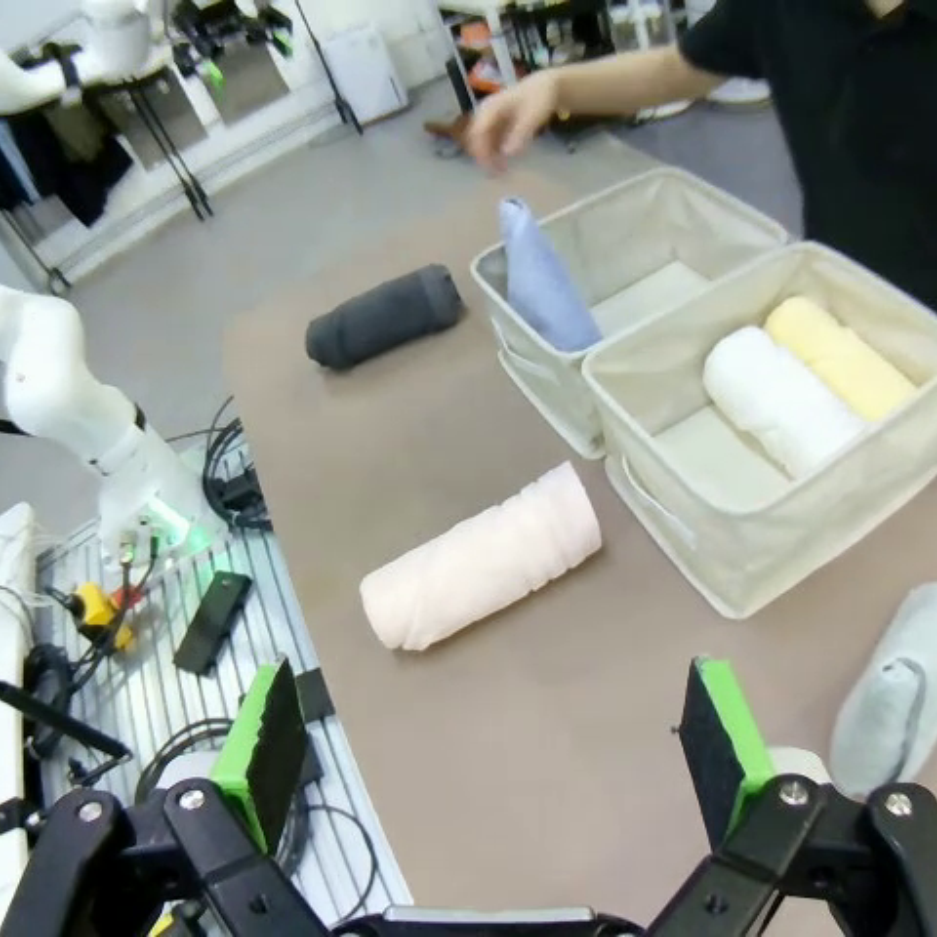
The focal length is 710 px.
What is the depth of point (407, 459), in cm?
78.5
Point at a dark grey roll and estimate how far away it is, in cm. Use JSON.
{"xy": [418, 303], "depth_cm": 87.4}
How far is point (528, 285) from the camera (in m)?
0.700
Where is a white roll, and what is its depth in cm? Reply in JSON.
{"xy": [496, 557], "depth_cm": 59.2}
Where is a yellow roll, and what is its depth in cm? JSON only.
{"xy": [834, 352], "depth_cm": 60.2}
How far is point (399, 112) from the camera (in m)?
3.771
